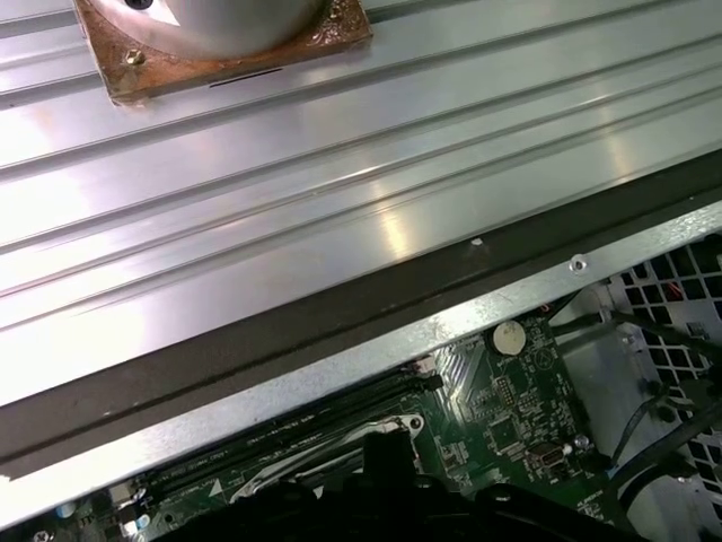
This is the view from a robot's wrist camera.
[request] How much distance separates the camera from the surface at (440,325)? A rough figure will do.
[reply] 0.09 m
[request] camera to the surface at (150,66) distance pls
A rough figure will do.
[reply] 0.24 m
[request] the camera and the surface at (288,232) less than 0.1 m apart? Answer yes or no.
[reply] no
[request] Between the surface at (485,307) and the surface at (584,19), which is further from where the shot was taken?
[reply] the surface at (584,19)
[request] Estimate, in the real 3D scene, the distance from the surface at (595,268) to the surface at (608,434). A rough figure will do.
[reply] 0.23 m
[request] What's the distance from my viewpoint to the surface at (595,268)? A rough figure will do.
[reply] 0.10 m
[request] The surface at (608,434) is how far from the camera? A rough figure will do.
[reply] 0.28 m
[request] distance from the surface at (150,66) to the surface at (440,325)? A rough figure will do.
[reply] 0.24 m
